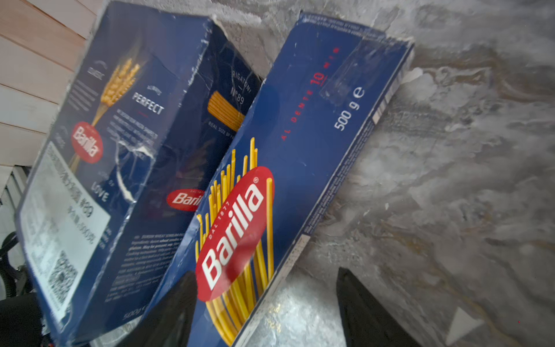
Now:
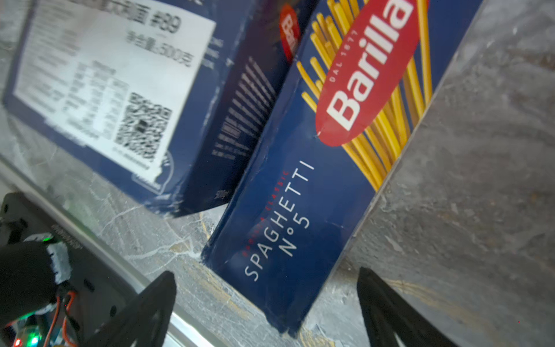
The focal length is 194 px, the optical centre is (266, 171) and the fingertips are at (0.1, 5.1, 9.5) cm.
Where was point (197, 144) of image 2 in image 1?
[86, 302]
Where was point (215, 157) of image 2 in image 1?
[111, 301]
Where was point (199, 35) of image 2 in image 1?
[100, 223]
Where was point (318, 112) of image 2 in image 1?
[197, 263]
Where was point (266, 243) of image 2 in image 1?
out of view
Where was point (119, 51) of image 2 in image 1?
[62, 217]
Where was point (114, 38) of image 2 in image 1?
[62, 207]
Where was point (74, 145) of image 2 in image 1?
[31, 273]
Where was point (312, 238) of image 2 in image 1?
out of view
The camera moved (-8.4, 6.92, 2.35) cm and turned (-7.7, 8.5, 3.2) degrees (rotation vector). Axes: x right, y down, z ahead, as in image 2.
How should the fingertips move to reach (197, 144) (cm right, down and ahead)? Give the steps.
Match in image 1: (86, 302)
Lens distortion: small, but non-square pixels can throw off triangulation
Depth ≈ 7.7 cm
Right of the camera = (x - centre x) × depth / focal length = (197 - 266) × 7.7 / 194 = -2.7 cm
Down from the camera = (y - centre y) × depth / focal length = (144 - 171) × 7.7 / 194 = -1.1 cm
From the fingertips = (right, down, depth) - fingertips = (-2.7, -1.1, 7.7) - (0.1, 5.1, 9.5) = (-2.8, -6.2, -1.8) cm
Between the fingers? no
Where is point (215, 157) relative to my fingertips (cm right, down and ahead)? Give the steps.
Match in image 1: (111, 301)
Lens distortion: small
Corrected for the turn = (111, 301) rotated by (7.7, -8.5, -3.2) degrees = (82, 290)
Parallax in x = 82 - 215 = -133 px
Pixels from centre = 82 - 266 = -184 px
Depth = (focal length × move right - pixels from centre × move ahead) / parallax = (194 × (-8.4) - (-184) × 2.35) / (-133) = (-1629.6 - (-432.4)) / (-133) = -1197.2 / (-133) = 9.0 cm
Right of the camera = (x - centre x) × depth / focal length = (215 - 266) × 9.0 / 194 = -2.4 cm
Down from the camera = (y - centre y) × depth / focal length = (157 - 171) × 9.0 / 194 = -0.6 cm
From the fingertips = (right, down, depth) - fingertips = (-2.4, -0.6, 9.0) - (0.1, 5.1, 9.5) = (-2.5, -5.7, -0.5) cm
Between the fingers? no
